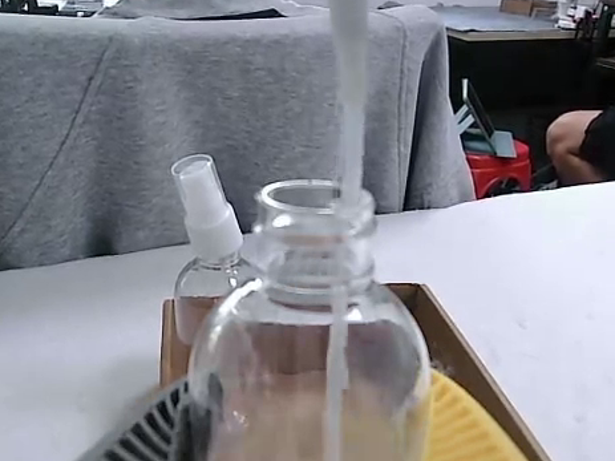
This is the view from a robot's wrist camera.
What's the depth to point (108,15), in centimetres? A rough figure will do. It's 51 centimetres away.
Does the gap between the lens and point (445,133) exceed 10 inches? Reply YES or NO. YES
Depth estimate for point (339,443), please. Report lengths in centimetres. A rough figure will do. The camera is 10 centimetres from point (339,443).
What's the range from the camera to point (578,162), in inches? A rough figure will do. Roughly 63 inches from the viewpoint.
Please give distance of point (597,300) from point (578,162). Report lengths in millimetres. Roughly 1268 millimetres.
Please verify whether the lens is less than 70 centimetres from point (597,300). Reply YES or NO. YES
